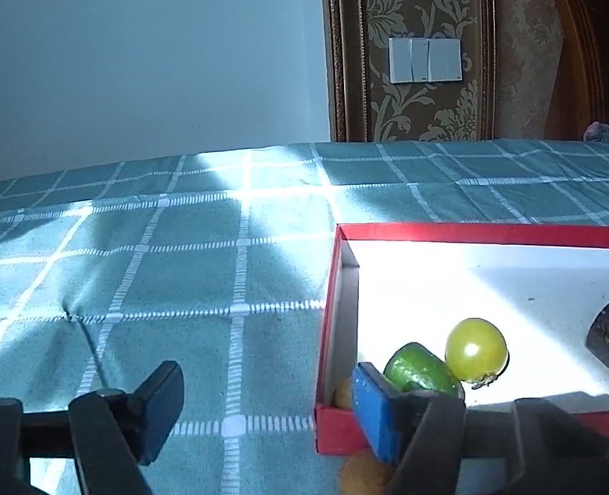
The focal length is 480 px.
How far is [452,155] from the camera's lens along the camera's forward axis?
24.36 inches

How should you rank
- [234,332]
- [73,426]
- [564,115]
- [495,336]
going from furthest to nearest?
1. [564,115]
2. [234,332]
3. [495,336]
4. [73,426]

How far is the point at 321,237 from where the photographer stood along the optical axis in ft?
1.363

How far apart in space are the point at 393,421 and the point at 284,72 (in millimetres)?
836

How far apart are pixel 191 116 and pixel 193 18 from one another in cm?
18.3

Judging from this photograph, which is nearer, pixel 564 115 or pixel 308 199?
pixel 308 199

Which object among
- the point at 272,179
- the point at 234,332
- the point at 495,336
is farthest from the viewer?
the point at 272,179

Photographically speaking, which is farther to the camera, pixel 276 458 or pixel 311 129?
pixel 311 129

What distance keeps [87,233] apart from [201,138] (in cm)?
45.9

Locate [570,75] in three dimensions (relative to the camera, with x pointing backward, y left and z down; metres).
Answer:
(-0.996, -0.657, -0.418)

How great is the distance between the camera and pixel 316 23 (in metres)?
0.802

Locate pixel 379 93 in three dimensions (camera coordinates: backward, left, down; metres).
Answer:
(-0.877, -0.146, -0.293)

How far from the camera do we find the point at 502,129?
42.71 inches

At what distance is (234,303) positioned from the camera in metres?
0.330

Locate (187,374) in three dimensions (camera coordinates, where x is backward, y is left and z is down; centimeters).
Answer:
(-26.6, 6.7, 7.4)

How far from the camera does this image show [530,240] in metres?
0.344

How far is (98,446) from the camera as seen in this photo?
2.91 inches

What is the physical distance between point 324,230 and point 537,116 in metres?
0.959

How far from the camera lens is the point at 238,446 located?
0.219 metres

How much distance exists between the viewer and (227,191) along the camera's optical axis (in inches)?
20.47

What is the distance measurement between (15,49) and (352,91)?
61.8 cm

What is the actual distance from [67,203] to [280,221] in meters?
0.254

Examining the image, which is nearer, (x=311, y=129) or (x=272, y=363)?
(x=272, y=363)
